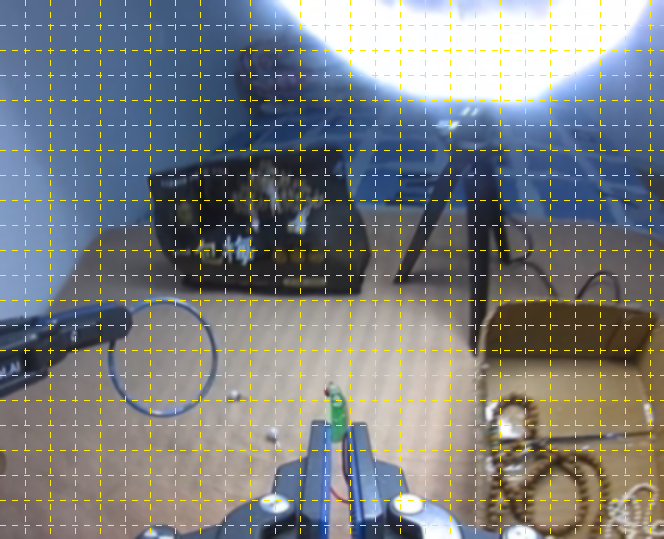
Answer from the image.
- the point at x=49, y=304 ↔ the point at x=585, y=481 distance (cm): 77
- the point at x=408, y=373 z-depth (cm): 30
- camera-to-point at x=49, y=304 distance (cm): 52
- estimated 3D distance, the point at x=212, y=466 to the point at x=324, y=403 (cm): 11
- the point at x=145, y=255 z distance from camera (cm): 54
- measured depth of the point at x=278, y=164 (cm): 33
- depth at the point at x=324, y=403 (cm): 29
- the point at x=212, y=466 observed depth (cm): 26
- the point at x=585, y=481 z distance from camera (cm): 19
